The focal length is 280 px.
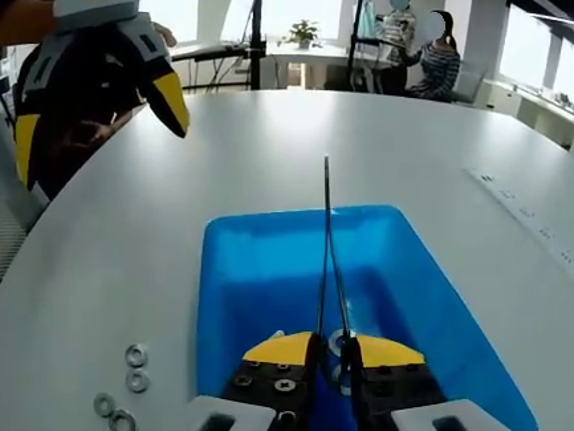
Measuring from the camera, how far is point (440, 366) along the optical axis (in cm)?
11.7

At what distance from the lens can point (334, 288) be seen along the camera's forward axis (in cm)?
18.4

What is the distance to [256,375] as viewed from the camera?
76mm

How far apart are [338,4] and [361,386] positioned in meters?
4.294

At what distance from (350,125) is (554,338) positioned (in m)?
0.439

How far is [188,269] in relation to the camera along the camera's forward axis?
200 millimetres

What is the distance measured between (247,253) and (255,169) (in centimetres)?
17.2

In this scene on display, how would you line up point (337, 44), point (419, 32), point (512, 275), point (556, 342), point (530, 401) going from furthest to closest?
point (337, 44) > point (419, 32) > point (512, 275) > point (556, 342) > point (530, 401)

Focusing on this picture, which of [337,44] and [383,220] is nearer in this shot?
[383,220]

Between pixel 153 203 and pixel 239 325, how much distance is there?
17.3 cm

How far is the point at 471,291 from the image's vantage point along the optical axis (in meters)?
0.175

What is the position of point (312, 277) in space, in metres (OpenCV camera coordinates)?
(0.017, 0.043, 0.190)

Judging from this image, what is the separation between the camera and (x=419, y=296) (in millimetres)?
143

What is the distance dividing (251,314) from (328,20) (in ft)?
13.623

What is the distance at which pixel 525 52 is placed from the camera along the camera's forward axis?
9.291 feet

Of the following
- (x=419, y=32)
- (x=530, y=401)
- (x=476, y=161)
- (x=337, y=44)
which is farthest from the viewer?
(x=337, y=44)

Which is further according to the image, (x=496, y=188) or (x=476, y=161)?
(x=476, y=161)

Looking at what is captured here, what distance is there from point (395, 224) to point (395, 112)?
1.620ft

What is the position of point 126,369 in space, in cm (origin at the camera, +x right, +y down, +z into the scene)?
(-10.2, 9.2, 13.2)

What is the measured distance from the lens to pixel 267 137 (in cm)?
41.2

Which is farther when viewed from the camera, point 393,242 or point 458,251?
point 458,251

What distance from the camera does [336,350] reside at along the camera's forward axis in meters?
0.148

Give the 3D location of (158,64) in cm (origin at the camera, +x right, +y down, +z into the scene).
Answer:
(-9.9, -10.8, 16.9)
